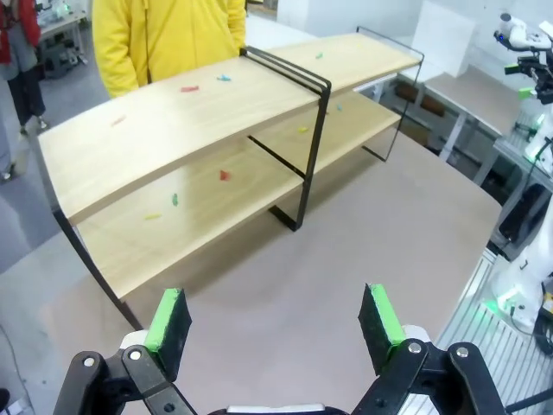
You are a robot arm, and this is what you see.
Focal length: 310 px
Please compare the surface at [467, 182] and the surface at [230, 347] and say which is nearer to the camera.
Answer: The surface at [230, 347]
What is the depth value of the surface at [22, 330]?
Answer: 109.2 cm
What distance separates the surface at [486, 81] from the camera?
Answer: 182.6 cm
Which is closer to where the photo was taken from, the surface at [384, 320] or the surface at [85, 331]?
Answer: The surface at [384, 320]
